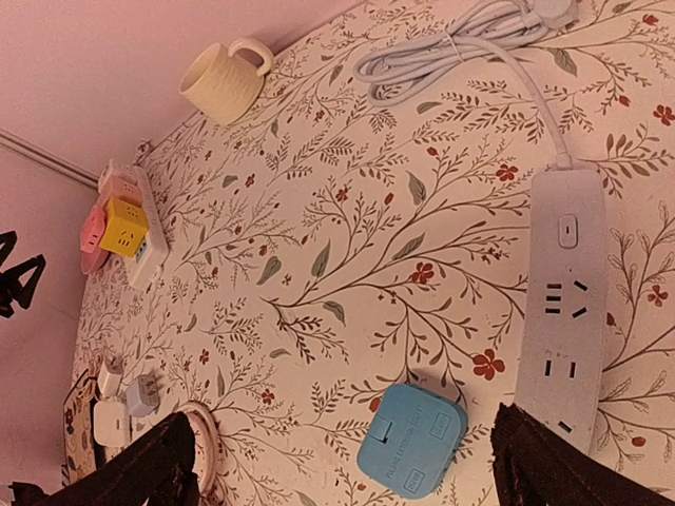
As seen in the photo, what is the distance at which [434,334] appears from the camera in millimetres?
219

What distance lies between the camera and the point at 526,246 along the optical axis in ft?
0.659

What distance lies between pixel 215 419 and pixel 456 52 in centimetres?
39.7

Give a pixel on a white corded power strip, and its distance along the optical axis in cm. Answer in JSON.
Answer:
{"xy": [559, 316], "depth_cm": 15.4}

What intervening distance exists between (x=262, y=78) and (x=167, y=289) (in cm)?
31.8

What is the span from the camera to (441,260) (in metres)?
0.233

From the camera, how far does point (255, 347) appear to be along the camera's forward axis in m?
0.306

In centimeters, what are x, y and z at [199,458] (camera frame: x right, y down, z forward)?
(-14.1, 20.9, 30.4)

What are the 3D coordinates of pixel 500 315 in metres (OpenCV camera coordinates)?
(0.096, 0.039, 0.198)

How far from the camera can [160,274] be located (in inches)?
18.12

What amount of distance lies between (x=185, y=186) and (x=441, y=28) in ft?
1.343

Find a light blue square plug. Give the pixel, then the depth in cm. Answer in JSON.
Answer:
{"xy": [411, 453], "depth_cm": 18.3}

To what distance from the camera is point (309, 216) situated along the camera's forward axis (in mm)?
320

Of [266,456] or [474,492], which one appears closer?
[474,492]

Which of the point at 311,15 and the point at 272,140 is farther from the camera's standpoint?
the point at 311,15

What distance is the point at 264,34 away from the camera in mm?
474

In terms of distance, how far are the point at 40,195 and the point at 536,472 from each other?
103.6 cm

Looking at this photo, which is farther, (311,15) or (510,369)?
(311,15)

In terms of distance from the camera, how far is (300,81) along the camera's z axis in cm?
41.1
